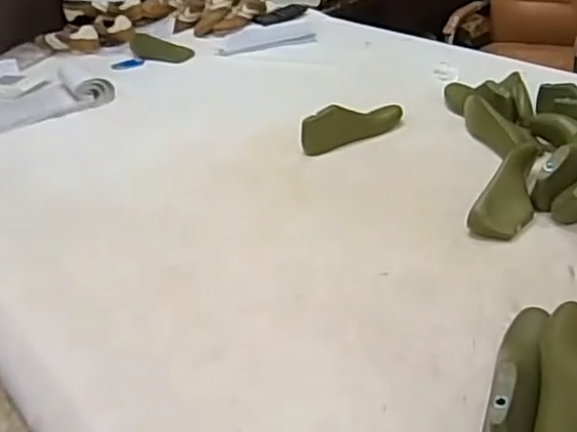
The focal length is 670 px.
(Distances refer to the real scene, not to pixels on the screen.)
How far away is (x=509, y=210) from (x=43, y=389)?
2.419 ft

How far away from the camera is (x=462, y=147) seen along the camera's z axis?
1.370 metres

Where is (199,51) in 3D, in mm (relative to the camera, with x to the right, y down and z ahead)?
(-269, -535, 2238)

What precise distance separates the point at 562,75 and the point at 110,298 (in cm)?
112.6

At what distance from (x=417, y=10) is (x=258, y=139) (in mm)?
1472

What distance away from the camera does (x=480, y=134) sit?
138.0cm

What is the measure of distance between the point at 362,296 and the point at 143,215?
484mm

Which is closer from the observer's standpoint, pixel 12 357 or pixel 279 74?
pixel 12 357

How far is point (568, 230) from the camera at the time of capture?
105.7cm

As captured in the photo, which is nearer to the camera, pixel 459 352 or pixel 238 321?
pixel 459 352

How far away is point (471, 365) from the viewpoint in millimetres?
868

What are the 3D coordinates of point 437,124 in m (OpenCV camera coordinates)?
(0.340, -0.208, 1.472)

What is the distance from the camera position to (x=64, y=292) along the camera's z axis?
3.755ft

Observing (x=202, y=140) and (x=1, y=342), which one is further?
(x=202, y=140)

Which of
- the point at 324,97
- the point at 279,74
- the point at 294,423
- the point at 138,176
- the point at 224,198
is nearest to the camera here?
the point at 294,423

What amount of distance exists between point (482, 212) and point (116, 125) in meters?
1.073

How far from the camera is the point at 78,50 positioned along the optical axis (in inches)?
94.89

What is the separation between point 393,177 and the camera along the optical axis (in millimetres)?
1332

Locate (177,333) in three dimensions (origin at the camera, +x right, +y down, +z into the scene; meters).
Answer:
(-0.152, 0.171, 1.048)

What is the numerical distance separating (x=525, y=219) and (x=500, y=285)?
16.7cm

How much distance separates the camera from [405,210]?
122.8cm

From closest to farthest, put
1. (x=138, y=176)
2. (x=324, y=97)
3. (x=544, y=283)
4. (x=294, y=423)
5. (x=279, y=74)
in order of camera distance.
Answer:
(x=294, y=423), (x=544, y=283), (x=138, y=176), (x=324, y=97), (x=279, y=74)

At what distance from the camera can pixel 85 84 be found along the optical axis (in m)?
2.027
